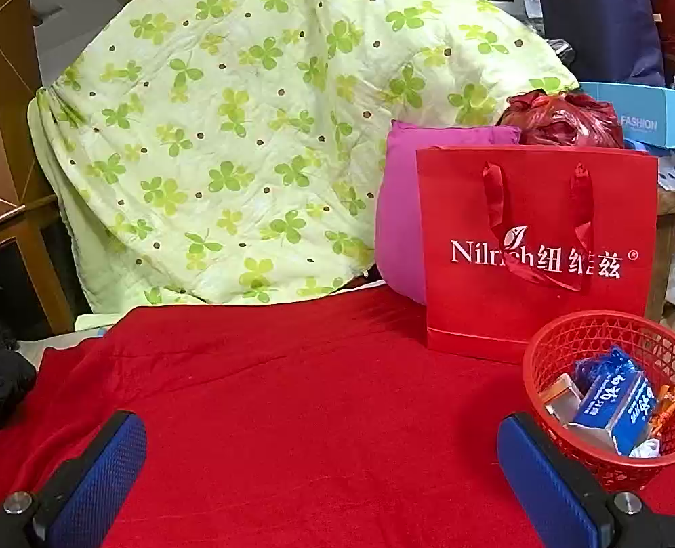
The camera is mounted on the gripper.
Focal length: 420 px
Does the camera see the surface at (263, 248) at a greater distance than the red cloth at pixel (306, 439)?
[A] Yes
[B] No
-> [A] Yes
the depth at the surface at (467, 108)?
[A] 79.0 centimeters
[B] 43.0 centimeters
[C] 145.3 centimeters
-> [A] 79.0 centimeters
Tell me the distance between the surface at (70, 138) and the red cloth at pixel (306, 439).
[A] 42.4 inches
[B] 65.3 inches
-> [A] 42.4 inches
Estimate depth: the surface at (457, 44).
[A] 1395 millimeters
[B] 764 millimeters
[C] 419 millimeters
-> [B] 764 millimeters
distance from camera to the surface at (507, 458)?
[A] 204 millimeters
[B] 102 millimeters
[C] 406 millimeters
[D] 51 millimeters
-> [B] 102 millimeters
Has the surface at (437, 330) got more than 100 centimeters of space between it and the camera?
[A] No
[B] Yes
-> [A] No
